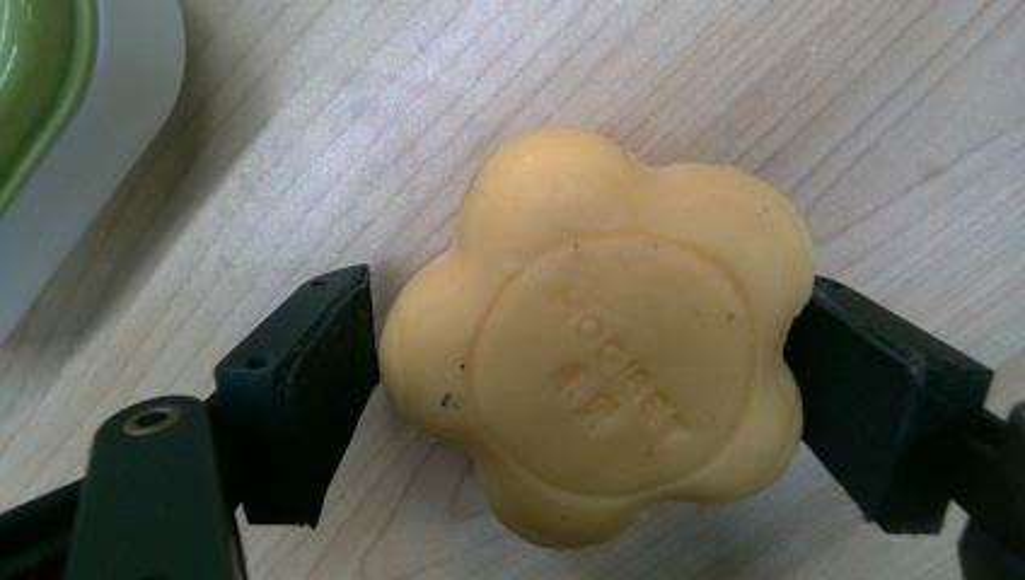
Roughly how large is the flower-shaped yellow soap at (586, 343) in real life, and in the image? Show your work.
Real size ≈ 5.7 cm
Edge pixels: (400, 296), (799, 397)
Apparent size = sqrt((799 - 400)^2 + (397 - 296)^2) = 412 px
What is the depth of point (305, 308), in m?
0.07
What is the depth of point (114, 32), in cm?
7.0
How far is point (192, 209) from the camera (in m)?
0.10
